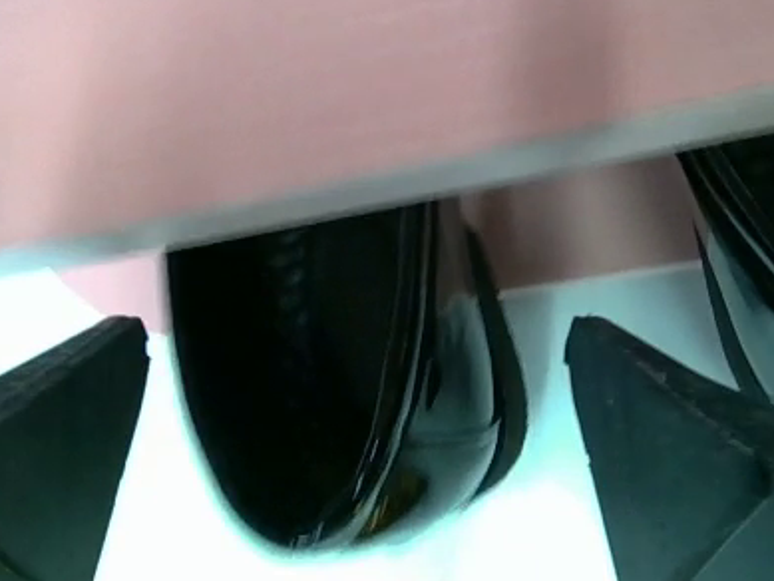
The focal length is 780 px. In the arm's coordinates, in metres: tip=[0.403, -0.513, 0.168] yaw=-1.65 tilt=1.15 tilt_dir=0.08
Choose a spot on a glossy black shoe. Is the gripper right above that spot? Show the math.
Glossy black shoe: at (351, 373)
Going straight down, the gripper lands at: (390, 339)
Offset right in the picture ~ -0.008 m
Offset up in the picture ~ -0.007 m
Picture right, in the arm's axes = (cos(yaw), sin(yaw)) = (cos(-1.65), sin(-1.65)) = (-0.079, -0.997)
Picture up, in the arm's axes = (-sin(yaw), cos(yaw)) = (0.997, -0.079)
Move = offset right * picture right + offset up * picture up = -0.008 * (-0.079, -0.997) + (-0.007) * (0.997, -0.079) = (-0.006, 0.009) m
Goal = tip + move = (0.403, -0.513) + (-0.006, 0.009) = (0.397, -0.504) m
Distance to move = sqrt((-0.006)**2 + 0.009**2) = 0.011 m
Lined up (within 0.02 m)? 0.011 < 0.02, so yes
